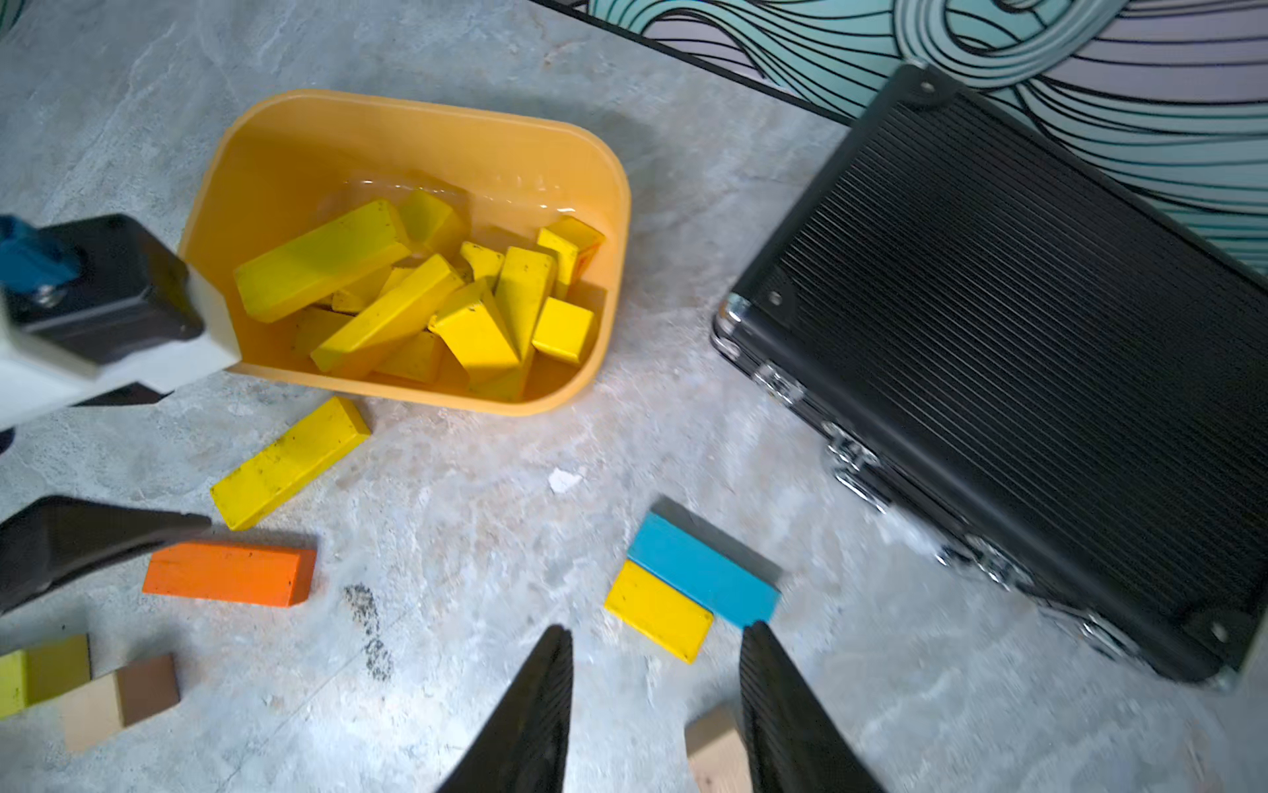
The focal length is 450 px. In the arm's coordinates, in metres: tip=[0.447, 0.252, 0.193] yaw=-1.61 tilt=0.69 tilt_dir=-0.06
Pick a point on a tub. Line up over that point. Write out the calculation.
Tub: at (288, 151)
Spot straight below the gripper: (638, 556)
Gap right in the picture ≈ -0.242 m
Gap up in the picture ≈ 0.242 m
Picture right, in the arm's axes = (cos(yaw), sin(yaw)) = (cos(-1.61), sin(-1.61)) = (-0.039, -0.999)
Picture up, in the arm's axes = (-sin(yaw), cos(yaw)) = (0.999, -0.039)
Move = gap right · picture right + gap up · picture up = -0.242 · (-0.039, -0.999) + 0.242 · (0.999, -0.039) = (0.251, 0.232) m
Target = tip + move = (0.447, 0.252) + (0.251, 0.232) = (0.698, 0.484) m
Length of the move = √(0.251² + 0.232²) = 0.342 m
Lined up before moving (within 0.02 m)? 0.342 ≥ 0.02, so no
